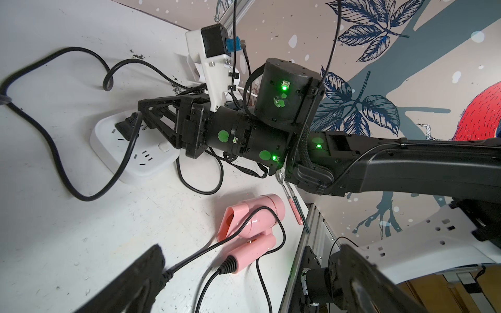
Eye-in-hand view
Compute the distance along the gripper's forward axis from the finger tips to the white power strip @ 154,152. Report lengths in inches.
7.0 in more.

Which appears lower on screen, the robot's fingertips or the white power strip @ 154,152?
In the frame, the robot's fingertips appear lower than the white power strip @ 154,152.

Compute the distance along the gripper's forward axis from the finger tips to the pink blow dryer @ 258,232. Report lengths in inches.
7.0 in more.

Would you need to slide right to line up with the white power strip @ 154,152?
No.

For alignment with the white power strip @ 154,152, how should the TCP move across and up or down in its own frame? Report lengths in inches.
The sideways and vertical offset from the gripper's axis to the white power strip @ 154,152 is 5.7 in left and 1.3 in down.

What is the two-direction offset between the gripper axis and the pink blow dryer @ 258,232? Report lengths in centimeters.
The sideways and vertical offset from the gripper's axis to the pink blow dryer @ 258,232 is 1.8 cm right and 19.4 cm down.

